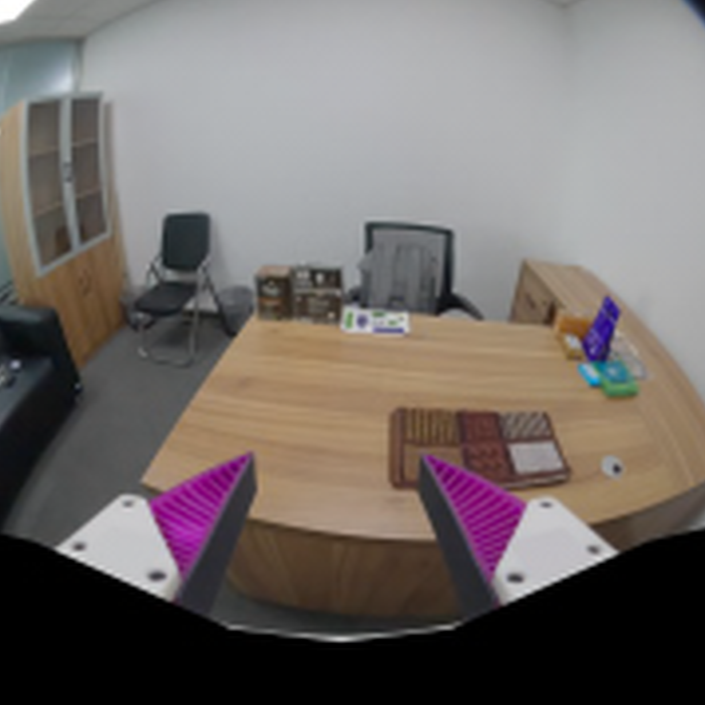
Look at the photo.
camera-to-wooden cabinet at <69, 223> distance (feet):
5
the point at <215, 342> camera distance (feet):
7
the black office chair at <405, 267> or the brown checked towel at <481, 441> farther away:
black office chair
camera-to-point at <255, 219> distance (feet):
6
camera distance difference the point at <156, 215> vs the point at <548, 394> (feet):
4
